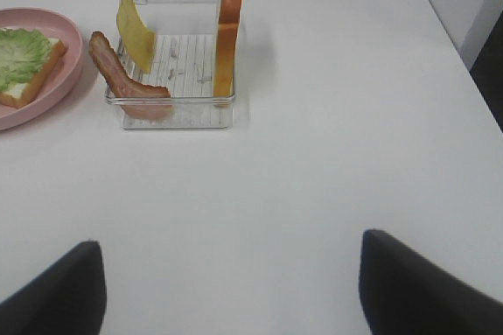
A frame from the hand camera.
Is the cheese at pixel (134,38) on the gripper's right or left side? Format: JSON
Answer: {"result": "left"}
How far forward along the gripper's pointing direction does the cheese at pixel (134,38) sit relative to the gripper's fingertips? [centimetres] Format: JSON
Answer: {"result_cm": 43.3}
